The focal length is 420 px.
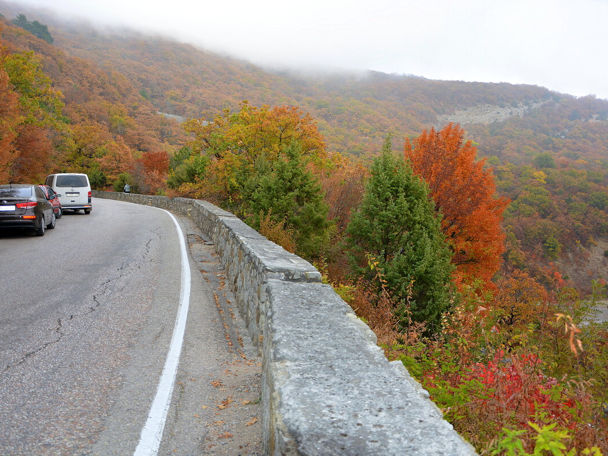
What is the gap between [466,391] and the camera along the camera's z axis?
3510 mm

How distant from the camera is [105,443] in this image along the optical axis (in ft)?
10.0

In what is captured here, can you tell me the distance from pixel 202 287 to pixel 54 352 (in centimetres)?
352

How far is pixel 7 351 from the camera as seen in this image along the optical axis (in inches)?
174

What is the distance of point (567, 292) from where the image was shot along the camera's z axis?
1385cm

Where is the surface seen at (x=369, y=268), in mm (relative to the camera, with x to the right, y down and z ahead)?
(2232, 1399, 14339)

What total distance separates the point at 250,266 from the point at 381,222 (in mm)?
10476

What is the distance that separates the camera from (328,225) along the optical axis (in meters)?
17.3

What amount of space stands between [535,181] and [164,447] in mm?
89018

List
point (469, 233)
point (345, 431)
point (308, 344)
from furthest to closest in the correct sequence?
point (469, 233) → point (308, 344) → point (345, 431)

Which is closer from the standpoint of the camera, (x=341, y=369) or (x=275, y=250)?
(x=341, y=369)

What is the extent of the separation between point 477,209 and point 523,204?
5646 cm

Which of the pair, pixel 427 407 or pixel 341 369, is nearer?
pixel 427 407

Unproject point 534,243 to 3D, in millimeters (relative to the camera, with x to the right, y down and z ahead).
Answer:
(40431, 2680, 72939)

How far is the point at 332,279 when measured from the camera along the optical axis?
41.1 ft

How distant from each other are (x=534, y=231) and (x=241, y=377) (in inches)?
3075

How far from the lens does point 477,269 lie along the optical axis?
2588 cm

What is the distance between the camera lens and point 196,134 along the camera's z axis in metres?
30.2

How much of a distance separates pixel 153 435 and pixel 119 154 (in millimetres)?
57868

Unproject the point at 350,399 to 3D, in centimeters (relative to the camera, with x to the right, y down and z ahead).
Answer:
(25, 93, 228)

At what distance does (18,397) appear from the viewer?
355 centimetres

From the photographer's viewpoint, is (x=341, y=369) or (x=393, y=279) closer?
(x=341, y=369)

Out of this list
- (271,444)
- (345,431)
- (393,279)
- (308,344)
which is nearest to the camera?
(345,431)
